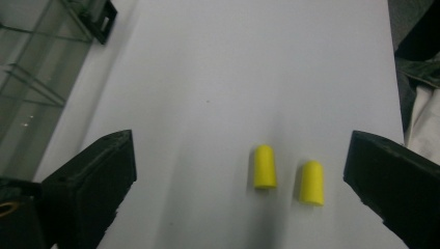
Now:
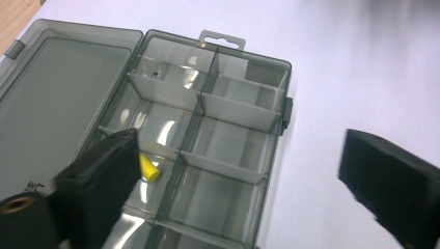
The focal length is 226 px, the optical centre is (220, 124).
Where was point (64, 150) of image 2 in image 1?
out of view
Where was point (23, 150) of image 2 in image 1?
out of view
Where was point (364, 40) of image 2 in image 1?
out of view
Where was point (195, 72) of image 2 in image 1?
out of view
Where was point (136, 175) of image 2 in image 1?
on the gripper
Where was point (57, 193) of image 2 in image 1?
on the gripper
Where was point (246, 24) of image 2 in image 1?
out of view
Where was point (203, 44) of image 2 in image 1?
out of view
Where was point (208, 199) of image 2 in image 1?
out of view
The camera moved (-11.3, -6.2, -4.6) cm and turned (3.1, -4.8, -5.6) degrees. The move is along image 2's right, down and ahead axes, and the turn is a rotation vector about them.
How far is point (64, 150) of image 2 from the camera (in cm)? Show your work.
In image 1: out of view, so can't triangulate
Depth by eye ~ 19.5 cm
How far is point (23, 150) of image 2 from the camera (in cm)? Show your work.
In image 1: out of view, so can't triangulate
Depth by eye ~ 19.6 cm
